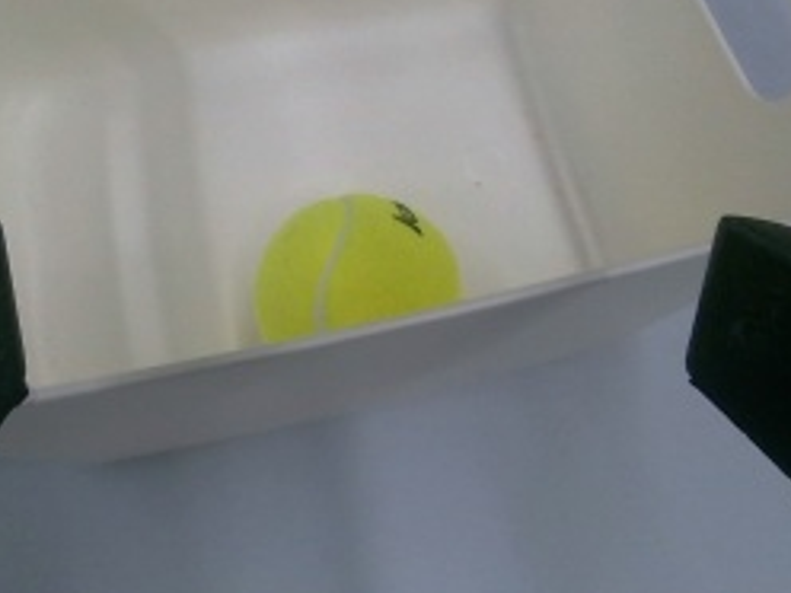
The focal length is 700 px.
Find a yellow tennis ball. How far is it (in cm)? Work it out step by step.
Pixel: (358, 269)
Opposite edges: (257, 281), (445, 241)
Size in the image = √((445 − 257)² + (281 − 241)²) = 192 px
Physical size ≈ 7.3 cm
Depth = focal length × physical size / size in the image = 700 × 7.3 / 192 = 26.6 cm
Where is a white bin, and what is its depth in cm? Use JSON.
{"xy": [110, 68], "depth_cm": 28.8}
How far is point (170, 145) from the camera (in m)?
0.288
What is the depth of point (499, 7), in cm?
30.1
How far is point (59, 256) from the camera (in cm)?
26.9
